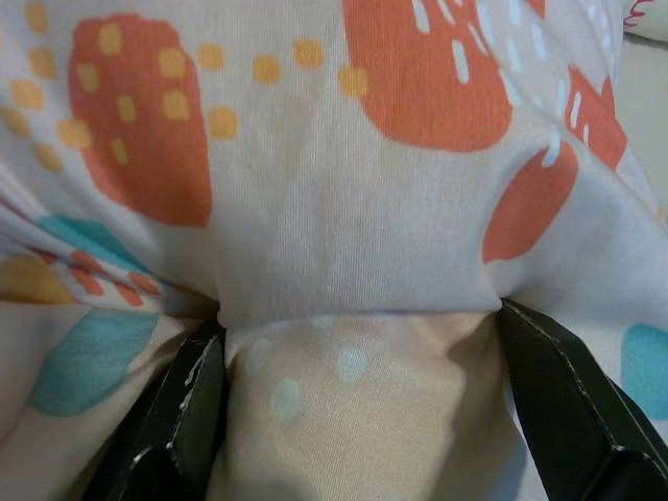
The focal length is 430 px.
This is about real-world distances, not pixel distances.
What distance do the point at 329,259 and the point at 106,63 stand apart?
0.153 ft

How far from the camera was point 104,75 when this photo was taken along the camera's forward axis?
65 millimetres

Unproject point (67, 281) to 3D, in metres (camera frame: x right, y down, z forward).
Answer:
(-0.053, 0.006, 0.083)

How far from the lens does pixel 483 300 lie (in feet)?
0.324

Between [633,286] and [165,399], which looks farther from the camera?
[633,286]

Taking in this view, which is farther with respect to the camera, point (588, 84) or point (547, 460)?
point (588, 84)

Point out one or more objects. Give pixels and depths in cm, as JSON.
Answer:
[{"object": "pillow fabric", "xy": [344, 208], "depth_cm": 7.2}]

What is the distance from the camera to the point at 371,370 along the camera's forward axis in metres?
0.088

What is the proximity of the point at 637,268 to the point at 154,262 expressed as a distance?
0.356 ft

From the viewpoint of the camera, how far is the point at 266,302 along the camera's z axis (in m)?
0.085

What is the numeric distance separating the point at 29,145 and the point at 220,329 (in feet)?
0.156

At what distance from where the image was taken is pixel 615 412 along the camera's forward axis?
7.2cm

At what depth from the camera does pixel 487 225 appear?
0.084m

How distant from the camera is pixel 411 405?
92 mm

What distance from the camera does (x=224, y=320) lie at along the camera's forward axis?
9.4 cm

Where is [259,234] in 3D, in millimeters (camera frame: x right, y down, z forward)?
(-13, -3, 74)

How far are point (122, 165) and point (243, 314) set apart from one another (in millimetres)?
37
